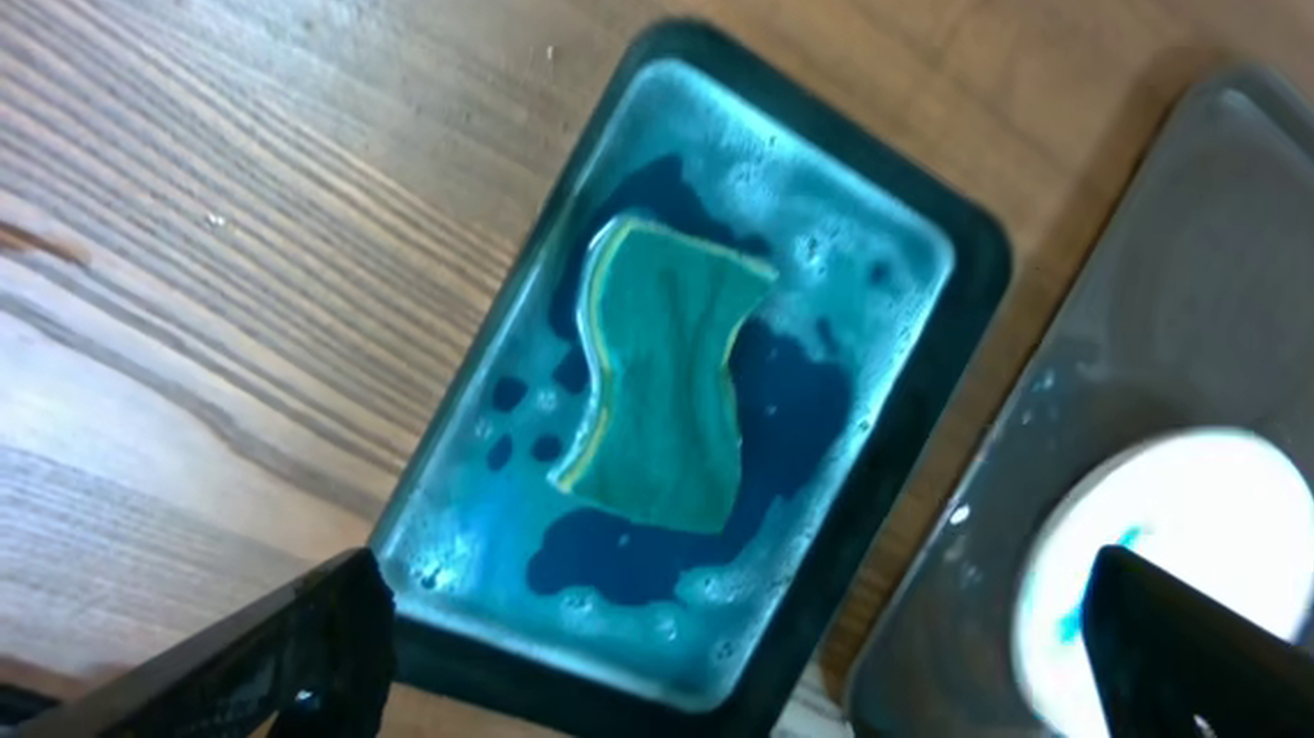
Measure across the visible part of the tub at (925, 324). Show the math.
True span ≈ 20.1 cm
Opposite edges: (490, 318), (880, 523)
Apparent span = √((880 - 490)² + (523 - 318)²) = 441 px
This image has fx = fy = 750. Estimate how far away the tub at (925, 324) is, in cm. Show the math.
Distance from the camera = focal length · true span / apparent span = 750 · 20.1 / 441 = 34.2 cm
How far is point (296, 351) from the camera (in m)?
0.286
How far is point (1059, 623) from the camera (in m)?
0.397
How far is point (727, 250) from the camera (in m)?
0.323
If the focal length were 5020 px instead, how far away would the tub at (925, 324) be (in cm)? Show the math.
Distance from the camera = focal length · true span / apparent span = 5020 · 20.1 / 441 = 228.8 cm
